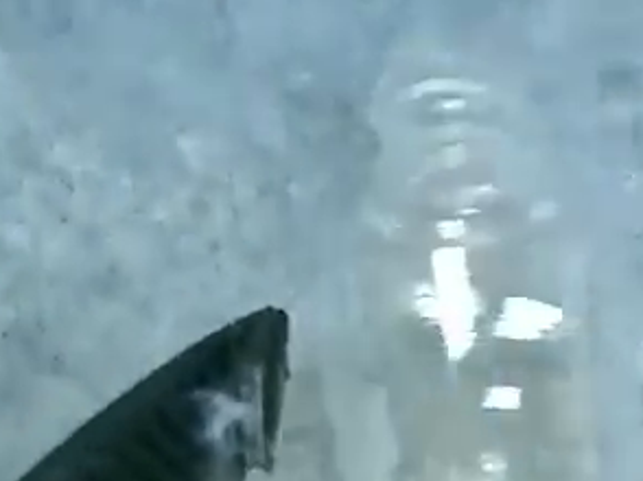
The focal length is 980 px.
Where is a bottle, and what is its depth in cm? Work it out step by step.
Location: (480, 353)
Endpoints: (373, 365), (587, 369)
Apparent size = √((587 − 373)² + (369 − 365)²) = 214 px
Real size ≈ 3.4 cm
Depth = focal length × real size / apparent size = 980 × 3.4 / 214 = 15.6 cm
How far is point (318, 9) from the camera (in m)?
0.135
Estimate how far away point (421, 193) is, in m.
0.146
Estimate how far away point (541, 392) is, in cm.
16.0
